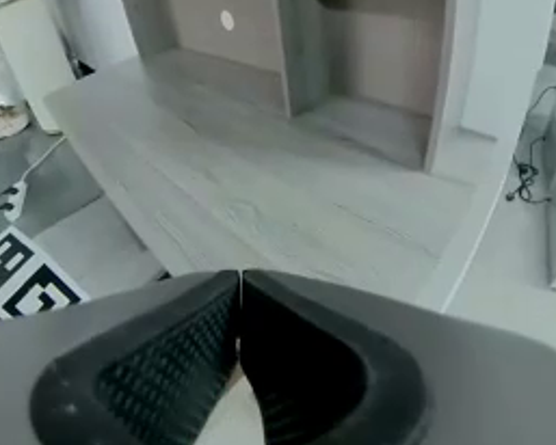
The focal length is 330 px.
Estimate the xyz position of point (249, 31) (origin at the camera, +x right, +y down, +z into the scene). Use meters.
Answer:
(-0.058, -0.433, 0.656)

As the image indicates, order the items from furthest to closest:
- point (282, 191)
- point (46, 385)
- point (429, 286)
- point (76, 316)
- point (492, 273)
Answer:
point (492, 273)
point (282, 191)
point (429, 286)
point (76, 316)
point (46, 385)

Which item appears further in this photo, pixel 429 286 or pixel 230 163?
pixel 230 163

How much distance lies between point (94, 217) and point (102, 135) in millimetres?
622

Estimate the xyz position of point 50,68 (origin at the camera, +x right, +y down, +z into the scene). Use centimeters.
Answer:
(-114.0, -70.7, 126.3)

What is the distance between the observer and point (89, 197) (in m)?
1.152

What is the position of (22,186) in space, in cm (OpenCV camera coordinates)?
(-109.4, -8.6, 118.0)

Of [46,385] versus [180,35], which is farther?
[180,35]

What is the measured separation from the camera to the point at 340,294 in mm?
101

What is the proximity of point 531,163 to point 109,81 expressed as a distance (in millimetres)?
1749

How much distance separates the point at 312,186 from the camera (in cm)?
44.6

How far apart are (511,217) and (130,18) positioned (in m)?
1.541

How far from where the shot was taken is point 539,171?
130.0 centimetres

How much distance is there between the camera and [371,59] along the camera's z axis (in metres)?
0.511

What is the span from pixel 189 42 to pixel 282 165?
0.639 m

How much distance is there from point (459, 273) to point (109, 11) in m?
1.561

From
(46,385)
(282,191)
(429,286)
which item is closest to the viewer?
(46,385)

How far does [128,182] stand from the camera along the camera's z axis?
1.595ft

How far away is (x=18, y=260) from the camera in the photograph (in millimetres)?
236

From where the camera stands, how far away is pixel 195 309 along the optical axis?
0.091 meters

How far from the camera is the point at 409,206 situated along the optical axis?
406 mm

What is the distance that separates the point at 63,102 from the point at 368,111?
0.775m

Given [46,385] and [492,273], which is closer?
[46,385]
